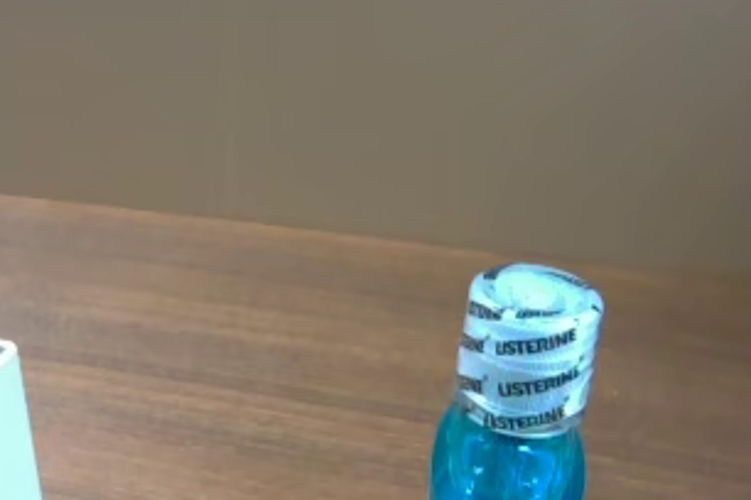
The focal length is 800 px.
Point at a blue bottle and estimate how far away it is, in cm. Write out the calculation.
Pixel: (509, 476)
Opposite edges: (432, 478), (584, 495)
Size in pixels = sqrt((584 - 432)^2 + (495 - 478)^2) = 153 px
Actual size ≈ 3.6 cm
Distance = focal length * actual size / size in pixels = 800 * 3.6 / 153 = 18.8 cm
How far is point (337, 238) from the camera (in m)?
0.627
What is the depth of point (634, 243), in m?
0.588
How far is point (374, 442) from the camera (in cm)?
40.5
